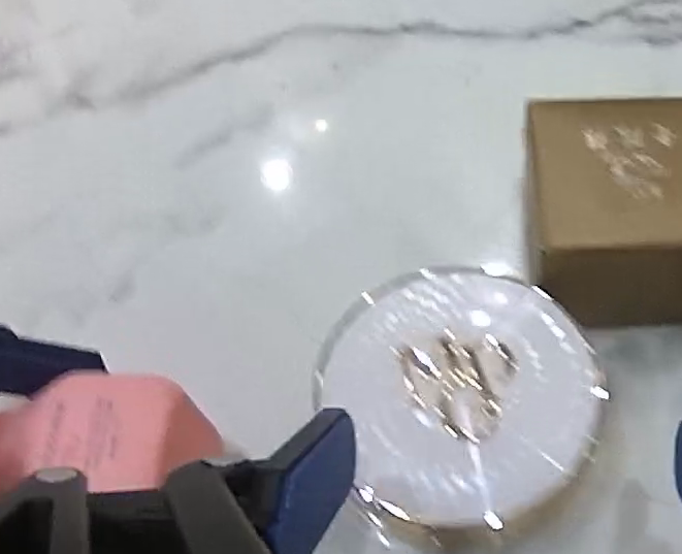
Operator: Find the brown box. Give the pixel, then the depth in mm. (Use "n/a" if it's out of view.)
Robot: (628, 212), 195 millimeters
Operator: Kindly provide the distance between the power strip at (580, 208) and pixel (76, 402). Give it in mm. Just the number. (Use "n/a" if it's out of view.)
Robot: n/a
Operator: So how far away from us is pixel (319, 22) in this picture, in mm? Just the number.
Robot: 332
